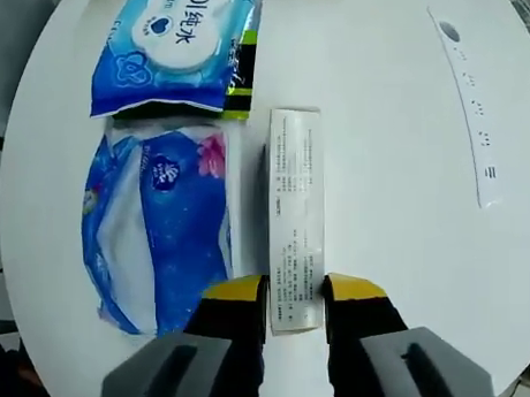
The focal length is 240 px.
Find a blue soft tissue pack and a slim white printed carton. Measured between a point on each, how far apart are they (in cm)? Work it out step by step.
Blue soft tissue pack: pixel (161, 231), depth ≈ 10.2 cm
Slim white printed carton: pixel (296, 197), depth ≈ 11.7 cm
Gap in the image plane ≈ 6.7 cm
Depth gap = 11.7 − 10.2 = 1.5 cm
Straight-line distance = √(gap in the image plane² + depth gap²) = √(6.7² + 1.5²) = 6.9 cm
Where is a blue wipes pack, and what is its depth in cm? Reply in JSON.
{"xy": [173, 36], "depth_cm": 14.0}
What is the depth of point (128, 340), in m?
0.130
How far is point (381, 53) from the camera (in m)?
0.222
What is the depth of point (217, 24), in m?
0.151
